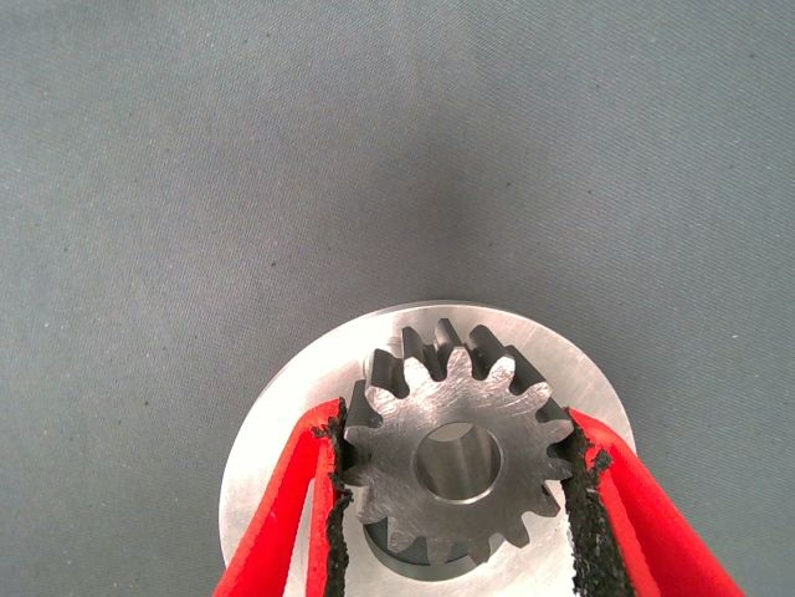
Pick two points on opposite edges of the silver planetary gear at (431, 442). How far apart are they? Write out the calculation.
Real size ≈ 3.7 cm
Edge pixels: (348, 442), (558, 442)
Size in the image = 558 − 348 = 210 px
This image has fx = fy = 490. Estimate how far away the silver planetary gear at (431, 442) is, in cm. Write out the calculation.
Depth = focal length × real size / size in the image = 490 × 3.7 / 210 = 8.6 cm
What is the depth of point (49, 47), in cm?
12.0
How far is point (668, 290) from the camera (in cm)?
15.3
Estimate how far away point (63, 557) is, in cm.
14.3
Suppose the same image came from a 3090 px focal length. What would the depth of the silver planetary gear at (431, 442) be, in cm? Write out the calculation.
Depth = focal length × real size / size in the image = 3090 × 3.7 / 210 = 54.4 cm
